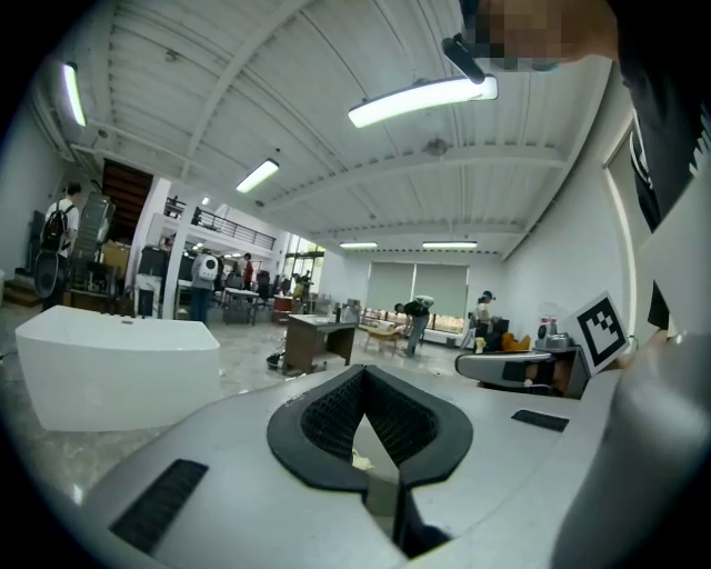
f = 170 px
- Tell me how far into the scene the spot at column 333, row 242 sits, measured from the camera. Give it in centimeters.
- Around 537.3 cm.
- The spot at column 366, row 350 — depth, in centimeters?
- Roughly 334.5 cm.
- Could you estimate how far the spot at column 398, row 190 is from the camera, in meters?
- I'd estimate 2.498 m.
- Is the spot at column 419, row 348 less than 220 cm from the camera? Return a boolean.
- false
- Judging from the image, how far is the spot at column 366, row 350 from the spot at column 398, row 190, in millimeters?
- It's about 3070 mm.
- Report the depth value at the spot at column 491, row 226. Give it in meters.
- Somewhere near 2.743 m.
